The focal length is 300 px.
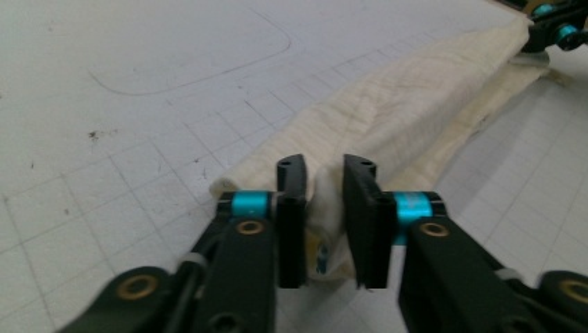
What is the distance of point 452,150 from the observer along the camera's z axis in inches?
6.95

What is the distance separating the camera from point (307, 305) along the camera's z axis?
11.2 cm

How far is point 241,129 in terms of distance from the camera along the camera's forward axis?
167mm

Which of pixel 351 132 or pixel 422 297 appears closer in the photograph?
pixel 422 297

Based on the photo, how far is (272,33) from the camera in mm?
245

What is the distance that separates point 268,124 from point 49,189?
0.348 ft

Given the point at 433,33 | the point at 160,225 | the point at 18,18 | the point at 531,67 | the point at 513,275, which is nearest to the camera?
the point at 513,275

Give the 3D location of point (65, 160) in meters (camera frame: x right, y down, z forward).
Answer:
(-0.104, -0.003, 0.136)

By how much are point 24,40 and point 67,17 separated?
0.04 m

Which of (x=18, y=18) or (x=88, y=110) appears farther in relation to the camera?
(x=18, y=18)

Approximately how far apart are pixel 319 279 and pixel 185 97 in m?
0.13

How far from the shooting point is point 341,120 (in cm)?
14.7

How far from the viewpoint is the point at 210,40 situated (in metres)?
0.22

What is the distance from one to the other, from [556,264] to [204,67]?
0.734 ft

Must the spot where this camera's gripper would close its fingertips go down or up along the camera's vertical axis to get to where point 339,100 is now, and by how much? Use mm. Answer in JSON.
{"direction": "up", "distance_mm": 42}

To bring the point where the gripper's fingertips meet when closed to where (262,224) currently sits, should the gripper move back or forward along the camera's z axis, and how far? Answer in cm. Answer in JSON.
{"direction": "back", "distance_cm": 4.3}

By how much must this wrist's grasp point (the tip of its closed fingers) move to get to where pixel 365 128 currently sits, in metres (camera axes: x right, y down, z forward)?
(0.024, -0.026, 0.030)

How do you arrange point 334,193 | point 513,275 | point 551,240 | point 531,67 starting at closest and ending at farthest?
point 513,275, point 334,193, point 551,240, point 531,67

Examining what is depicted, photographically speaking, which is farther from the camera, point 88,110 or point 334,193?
point 88,110

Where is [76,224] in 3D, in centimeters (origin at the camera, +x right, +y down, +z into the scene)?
(-8.6, 2.3, 11.8)

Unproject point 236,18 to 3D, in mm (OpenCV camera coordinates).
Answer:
(-49, -124, 252)

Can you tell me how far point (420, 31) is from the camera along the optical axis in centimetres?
30.1

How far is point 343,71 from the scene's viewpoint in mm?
225

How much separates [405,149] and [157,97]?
0.453 ft

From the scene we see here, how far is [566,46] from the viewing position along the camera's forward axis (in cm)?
23.9

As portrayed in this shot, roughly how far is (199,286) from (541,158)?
22.7cm

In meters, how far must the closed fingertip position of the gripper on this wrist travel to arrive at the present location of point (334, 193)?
0.01
